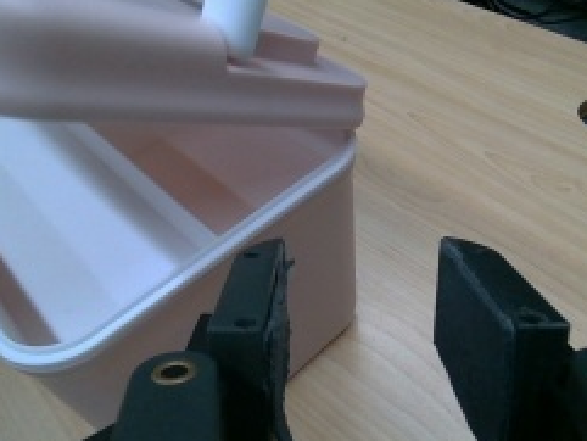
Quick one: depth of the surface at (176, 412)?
About 6 cm
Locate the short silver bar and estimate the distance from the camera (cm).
I don't see the short silver bar anywhere in the frame.
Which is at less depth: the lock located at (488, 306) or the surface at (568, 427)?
The camera can't see the lock from here.
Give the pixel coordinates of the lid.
(59, 45)
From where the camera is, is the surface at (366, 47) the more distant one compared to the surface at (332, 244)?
Yes
